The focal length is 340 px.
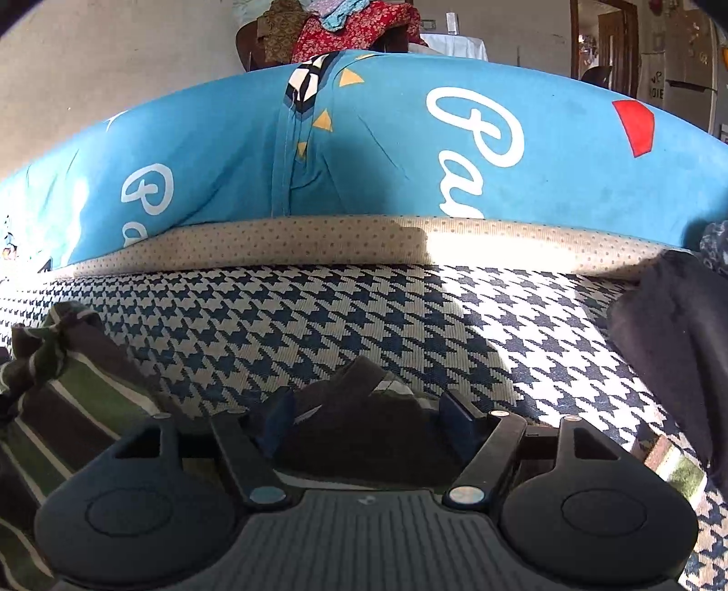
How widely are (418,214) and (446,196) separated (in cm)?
2.8

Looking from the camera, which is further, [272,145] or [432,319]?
[272,145]

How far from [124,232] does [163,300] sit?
4.55 inches

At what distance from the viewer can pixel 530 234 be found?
245mm

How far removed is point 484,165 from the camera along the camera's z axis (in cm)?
24.7

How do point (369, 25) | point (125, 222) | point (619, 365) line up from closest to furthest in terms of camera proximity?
point (619, 365)
point (125, 222)
point (369, 25)

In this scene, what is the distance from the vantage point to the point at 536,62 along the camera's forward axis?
249.9cm

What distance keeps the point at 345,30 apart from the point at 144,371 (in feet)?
3.842

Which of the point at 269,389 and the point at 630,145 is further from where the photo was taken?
the point at 630,145

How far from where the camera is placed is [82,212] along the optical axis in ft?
0.949

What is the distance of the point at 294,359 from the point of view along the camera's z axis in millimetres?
198

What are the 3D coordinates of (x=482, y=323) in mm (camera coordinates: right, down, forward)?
(76, 4, 210)

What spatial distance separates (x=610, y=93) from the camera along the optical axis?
207mm

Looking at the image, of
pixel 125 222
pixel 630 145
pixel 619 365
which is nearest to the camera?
pixel 619 365

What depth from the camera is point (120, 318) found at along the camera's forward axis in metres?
0.240

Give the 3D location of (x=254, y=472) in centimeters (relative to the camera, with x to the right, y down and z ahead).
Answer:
(-2.3, 3.2, 6.3)

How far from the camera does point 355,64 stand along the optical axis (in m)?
0.234

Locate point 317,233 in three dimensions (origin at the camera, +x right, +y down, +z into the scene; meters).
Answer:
(-0.038, -0.066, 0.265)

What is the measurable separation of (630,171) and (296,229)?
0.314 m

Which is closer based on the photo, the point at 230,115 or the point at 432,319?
the point at 432,319

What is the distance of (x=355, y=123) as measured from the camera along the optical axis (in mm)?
246

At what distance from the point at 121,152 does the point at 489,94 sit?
375mm

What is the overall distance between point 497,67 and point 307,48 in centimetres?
106.2
